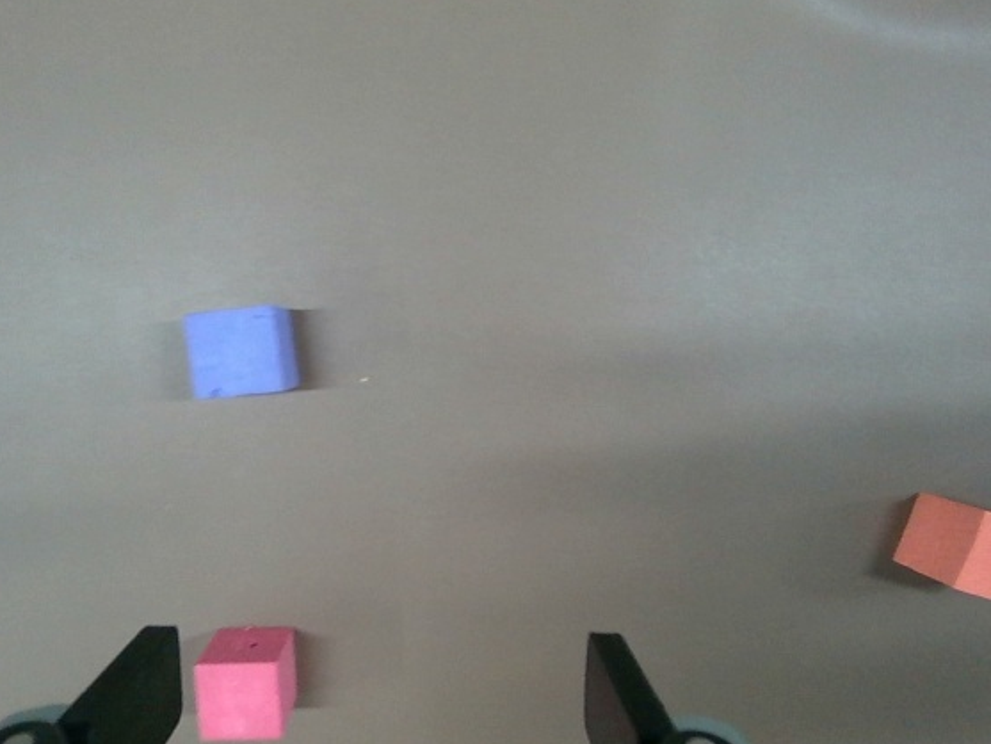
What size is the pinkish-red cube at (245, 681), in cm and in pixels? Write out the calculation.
Physical span ≈ 8.1 cm
Opposite edges: (245, 629), (245, 741)
Span in pixels = 741 - 629 = 112 px
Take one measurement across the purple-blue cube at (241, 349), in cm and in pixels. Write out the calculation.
Physical span ≈ 6.0 cm
Opposite edges: (237, 308), (246, 396)
Span in pixels = √((246 - 237)² + (396 - 308)²) = 88 px
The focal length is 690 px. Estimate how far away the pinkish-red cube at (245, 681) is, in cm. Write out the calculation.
Distance = focal length · physical span / span in pixels = 690 · 8.1 / 112 = 49.9 cm
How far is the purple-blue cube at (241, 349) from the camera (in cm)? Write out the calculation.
Distance = focal length · physical span / span in pixels = 690 · 6.0 / 88 = 47.0 cm
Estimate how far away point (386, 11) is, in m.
0.498
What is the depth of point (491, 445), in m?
0.536
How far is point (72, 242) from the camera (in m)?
0.515
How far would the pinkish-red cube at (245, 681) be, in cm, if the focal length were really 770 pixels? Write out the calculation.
Distance = focal length · physical span / span in pixels = 770 · 8.1 / 112 = 55.7 cm
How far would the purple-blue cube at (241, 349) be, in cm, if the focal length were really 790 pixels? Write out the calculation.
Distance = focal length · physical span / span in pixels = 790 · 6.0 / 88 = 53.9 cm
